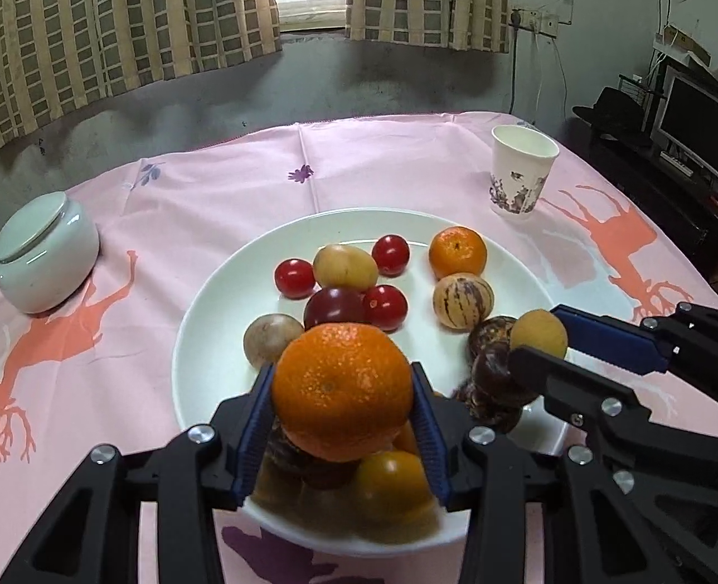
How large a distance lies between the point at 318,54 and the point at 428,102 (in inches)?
14.43

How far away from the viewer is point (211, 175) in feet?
1.259

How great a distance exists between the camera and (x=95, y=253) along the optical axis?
285 millimetres

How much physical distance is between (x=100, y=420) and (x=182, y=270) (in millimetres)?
152

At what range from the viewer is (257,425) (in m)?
0.088

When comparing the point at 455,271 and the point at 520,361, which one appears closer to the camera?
the point at 520,361

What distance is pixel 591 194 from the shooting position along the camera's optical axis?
0.354m

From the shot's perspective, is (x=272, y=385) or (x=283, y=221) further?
(x=283, y=221)

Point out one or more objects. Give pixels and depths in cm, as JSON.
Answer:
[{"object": "lidded white jar", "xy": [45, 252], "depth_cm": 21.8}, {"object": "white plate", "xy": [207, 319], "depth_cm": 21.8}, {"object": "pink tablecloth", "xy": [229, 191], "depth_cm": 35.7}, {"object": "striped melon-like fruit", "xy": [463, 300], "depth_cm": 21.1}, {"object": "paper cup", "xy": [522, 171], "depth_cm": 28.5}]

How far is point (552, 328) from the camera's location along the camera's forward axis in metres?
0.119

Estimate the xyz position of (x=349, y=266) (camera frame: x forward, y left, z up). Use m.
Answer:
(0.225, 0.006, 0.017)

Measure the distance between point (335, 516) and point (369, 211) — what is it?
0.766ft

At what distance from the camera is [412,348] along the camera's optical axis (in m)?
0.229

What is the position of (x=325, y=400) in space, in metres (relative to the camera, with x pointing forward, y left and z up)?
(0.093, 0.009, -0.030)

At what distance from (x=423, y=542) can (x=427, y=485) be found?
0.028 m

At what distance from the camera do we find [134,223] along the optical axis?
1.062 feet

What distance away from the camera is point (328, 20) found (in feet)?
2.213

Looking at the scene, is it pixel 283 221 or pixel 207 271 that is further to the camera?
pixel 283 221
